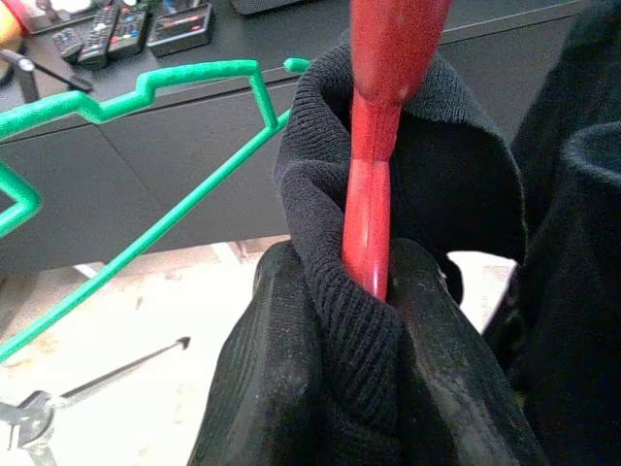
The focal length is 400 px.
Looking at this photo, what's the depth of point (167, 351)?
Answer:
845 mm.
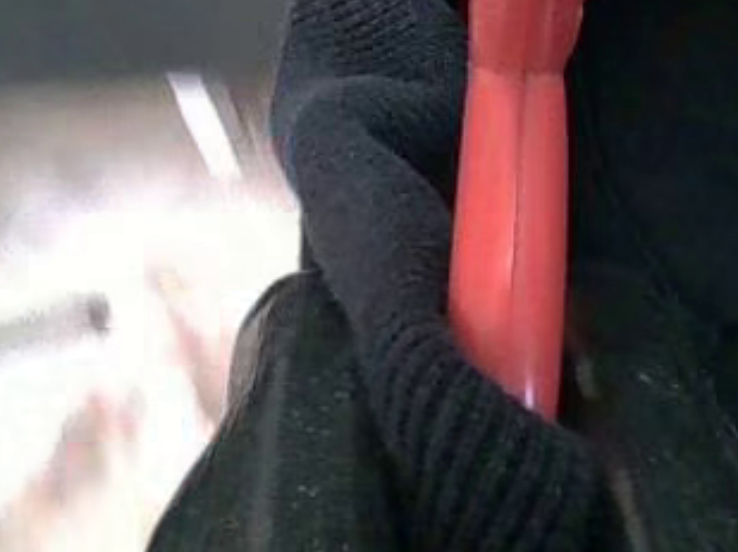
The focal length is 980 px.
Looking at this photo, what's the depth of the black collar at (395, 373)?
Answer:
64 mm.
